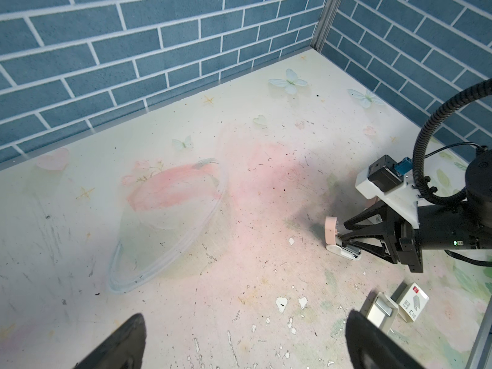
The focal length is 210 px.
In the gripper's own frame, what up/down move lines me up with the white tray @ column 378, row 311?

Down: 8 in

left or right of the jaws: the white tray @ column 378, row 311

Right

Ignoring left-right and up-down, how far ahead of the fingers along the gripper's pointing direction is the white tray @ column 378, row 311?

Approx. 6 in

